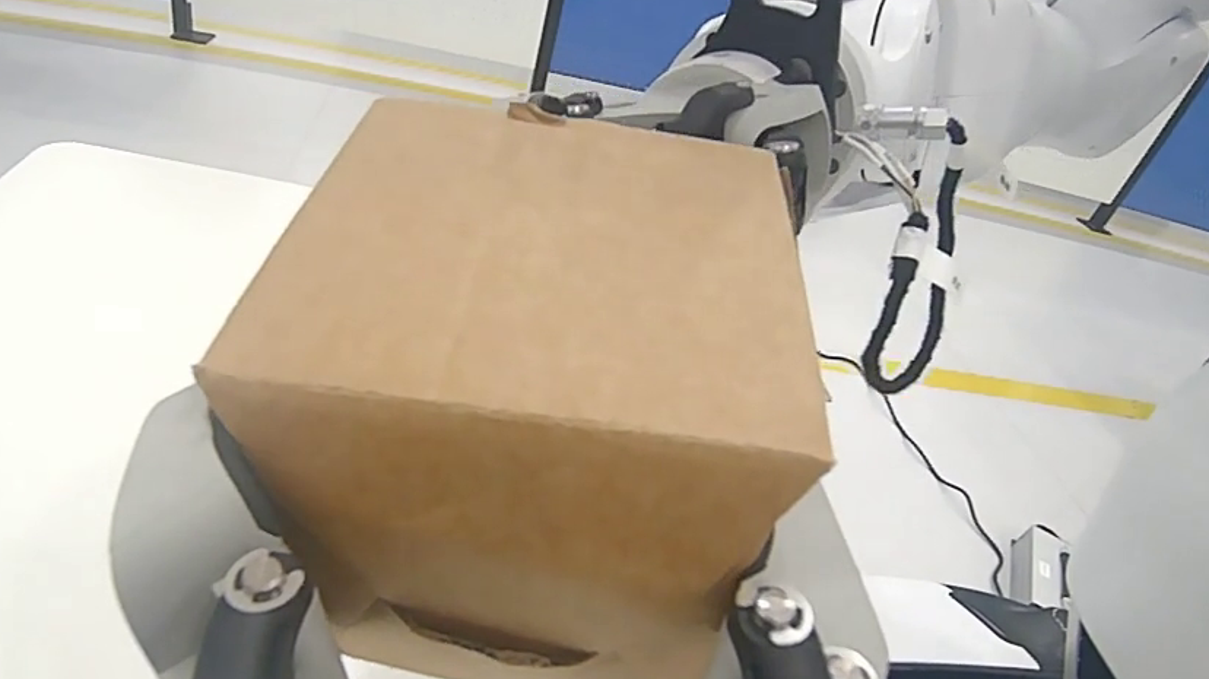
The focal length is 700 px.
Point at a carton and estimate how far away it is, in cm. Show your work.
Location: (517, 354)
Opposite edges: (206, 350), (832, 454)
Size in the image = √((832 - 206)² + (454 - 350)²) = 635 px
Physical size ≈ 7.6 cm
Depth = focal length · physical size / size in the image = 700 · 7.6 / 635 = 8.4 cm
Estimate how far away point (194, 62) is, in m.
2.520
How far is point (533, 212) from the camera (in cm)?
10.8
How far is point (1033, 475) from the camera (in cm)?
167.5
